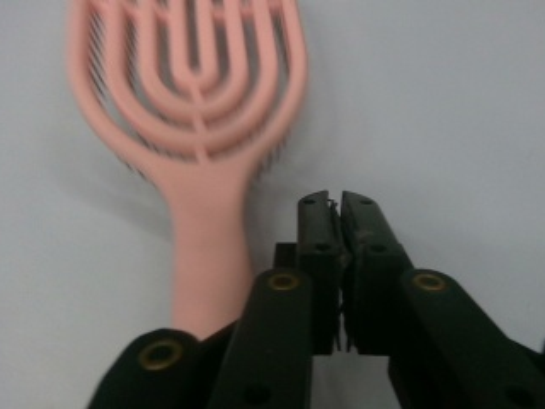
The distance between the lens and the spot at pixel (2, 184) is 5.3 in.
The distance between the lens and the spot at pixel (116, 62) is 4.6 in.
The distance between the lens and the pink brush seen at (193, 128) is 4.6 in.
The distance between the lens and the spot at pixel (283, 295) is 2.7 in.
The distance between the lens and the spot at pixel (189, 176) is 4.4 in.
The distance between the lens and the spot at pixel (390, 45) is 6.8 in.
